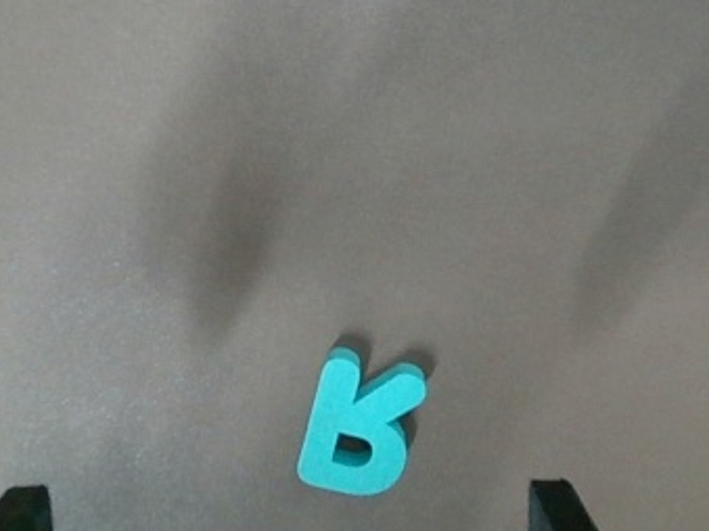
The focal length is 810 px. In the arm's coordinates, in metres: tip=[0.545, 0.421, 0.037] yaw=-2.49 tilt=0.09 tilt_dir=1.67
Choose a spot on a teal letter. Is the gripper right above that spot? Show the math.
Teal letter: pixel (348, 410)
Where the gripper would land: (306, 417)
Offset right in the picture ~ 0.010 m
Offset up in the picture ~ 0.002 m
Picture right, in the arm's axes = (cos(yaw), sin(yaw)) = (cos(-2.49), sin(-2.49)) = (-0.795, -0.606)
Picture up, in the arm's axes = (-sin(yaw), cos(yaw)) = (0.606, -0.795)
Move = offset right * picture right + offset up * picture up = 0.010 * (-0.795, -0.606) + 0.002 * (0.606, -0.795) = (-0.007, -0.008) m
New position = tip + move = (0.545, 0.421) + (-0.007, -0.008) = (0.538, 0.413) m
Distance to move = sqrt((-0.007)**2 + (-0.008)**2) = 0.011 m
Lined up (within 0.02 m)? 0.011 < 0.02, so yes
